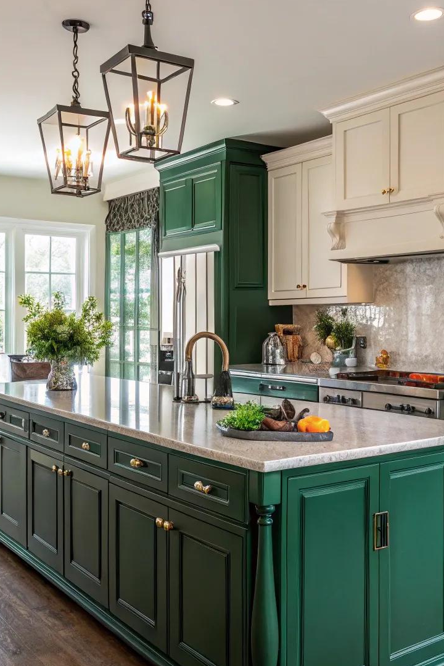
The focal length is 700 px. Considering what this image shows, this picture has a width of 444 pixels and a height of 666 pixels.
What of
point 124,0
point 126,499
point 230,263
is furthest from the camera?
point 230,263

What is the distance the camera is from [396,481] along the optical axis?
2.28 metres

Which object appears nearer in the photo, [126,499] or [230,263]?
[126,499]

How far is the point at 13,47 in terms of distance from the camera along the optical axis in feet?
12.3

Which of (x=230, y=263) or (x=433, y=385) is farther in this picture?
(x=230, y=263)

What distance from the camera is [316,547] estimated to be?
81.9 inches

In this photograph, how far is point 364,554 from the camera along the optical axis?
2197mm

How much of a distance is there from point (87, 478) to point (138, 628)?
665 mm

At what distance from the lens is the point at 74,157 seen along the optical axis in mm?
3123

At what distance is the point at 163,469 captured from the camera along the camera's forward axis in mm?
2447

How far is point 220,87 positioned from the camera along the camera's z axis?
4.30 m

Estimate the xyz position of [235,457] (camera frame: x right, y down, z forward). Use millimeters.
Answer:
(40, 356, 2005)

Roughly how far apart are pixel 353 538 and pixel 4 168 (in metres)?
5.68

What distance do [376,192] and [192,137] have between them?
72.0 inches

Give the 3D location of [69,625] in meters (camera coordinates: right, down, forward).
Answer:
(-0.66, 1.26, 3.05)

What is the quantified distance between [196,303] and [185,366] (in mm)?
2649

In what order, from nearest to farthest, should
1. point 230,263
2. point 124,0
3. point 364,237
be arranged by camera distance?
1. point 124,0
2. point 364,237
3. point 230,263

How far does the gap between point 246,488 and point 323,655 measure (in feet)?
1.90

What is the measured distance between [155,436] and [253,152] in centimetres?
376

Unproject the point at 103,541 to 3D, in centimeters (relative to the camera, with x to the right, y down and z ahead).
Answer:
(-48, 85, 287)

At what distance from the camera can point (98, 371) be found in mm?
7724

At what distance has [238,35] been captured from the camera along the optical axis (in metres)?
3.55

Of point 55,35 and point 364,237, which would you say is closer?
point 55,35
